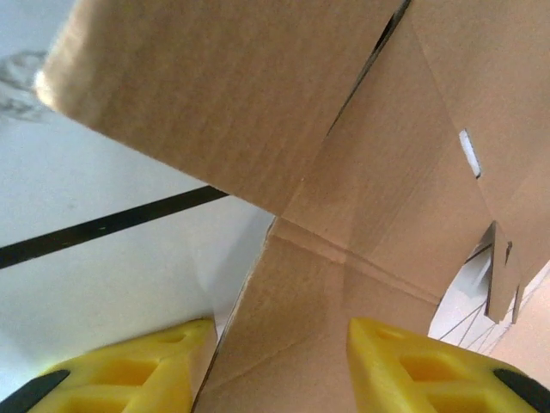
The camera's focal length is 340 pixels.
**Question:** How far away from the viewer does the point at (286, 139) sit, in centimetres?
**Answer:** 6.5

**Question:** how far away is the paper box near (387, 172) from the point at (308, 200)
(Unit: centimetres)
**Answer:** 2.9

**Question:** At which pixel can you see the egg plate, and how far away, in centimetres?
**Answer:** egg plate not visible

